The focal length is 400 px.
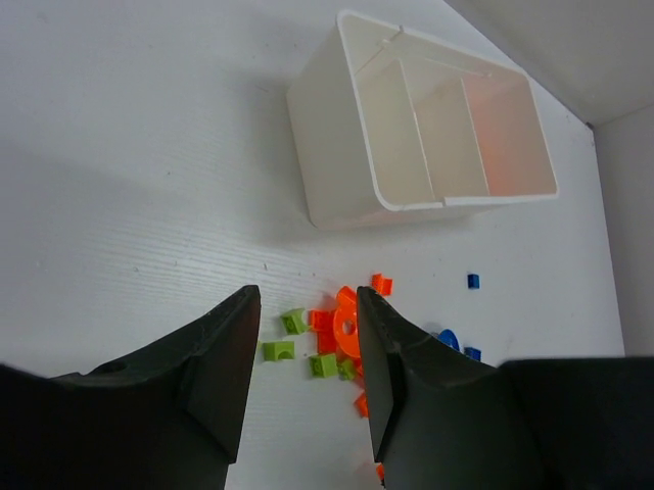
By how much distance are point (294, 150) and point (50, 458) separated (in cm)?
31.4

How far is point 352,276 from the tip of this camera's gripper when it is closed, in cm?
20.0

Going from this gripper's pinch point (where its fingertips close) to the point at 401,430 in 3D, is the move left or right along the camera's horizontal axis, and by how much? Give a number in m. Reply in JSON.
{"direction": "right", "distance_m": 0.019}

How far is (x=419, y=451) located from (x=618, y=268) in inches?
32.58

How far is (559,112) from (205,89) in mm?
657

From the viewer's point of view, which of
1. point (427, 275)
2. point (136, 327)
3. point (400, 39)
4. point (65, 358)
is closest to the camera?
point (65, 358)

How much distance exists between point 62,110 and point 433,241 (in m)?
0.336

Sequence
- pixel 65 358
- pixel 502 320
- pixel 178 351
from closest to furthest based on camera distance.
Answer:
1. pixel 178 351
2. pixel 65 358
3. pixel 502 320

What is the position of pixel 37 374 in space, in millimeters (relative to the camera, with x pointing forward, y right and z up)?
(214, -158, -67)

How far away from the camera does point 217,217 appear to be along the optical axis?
0.285m

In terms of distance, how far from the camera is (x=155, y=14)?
28.7cm

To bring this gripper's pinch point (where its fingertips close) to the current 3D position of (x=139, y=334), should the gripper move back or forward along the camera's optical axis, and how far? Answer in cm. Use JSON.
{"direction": "forward", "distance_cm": 9.1}

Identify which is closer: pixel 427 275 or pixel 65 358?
pixel 65 358

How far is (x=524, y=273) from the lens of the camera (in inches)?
20.56

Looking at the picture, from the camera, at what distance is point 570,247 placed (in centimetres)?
62.0

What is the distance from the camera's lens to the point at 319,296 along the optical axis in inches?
12.73

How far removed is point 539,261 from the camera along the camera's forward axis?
55.0cm

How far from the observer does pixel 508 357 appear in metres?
0.462

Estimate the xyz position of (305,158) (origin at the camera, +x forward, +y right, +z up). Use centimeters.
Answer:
(32.5, -2.0, 7.5)

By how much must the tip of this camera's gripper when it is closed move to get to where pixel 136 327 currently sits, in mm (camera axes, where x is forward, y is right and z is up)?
(91, -111, -30)

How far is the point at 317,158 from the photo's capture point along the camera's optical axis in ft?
1.013

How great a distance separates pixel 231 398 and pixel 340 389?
0.753 feet

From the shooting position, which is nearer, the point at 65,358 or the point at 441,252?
the point at 65,358

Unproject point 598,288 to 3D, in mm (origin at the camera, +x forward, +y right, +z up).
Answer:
(655, 445, -62)

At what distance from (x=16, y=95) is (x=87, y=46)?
5.6 cm

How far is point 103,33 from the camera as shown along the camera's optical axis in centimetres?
26.3

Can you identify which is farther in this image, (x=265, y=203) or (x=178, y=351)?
(x=265, y=203)
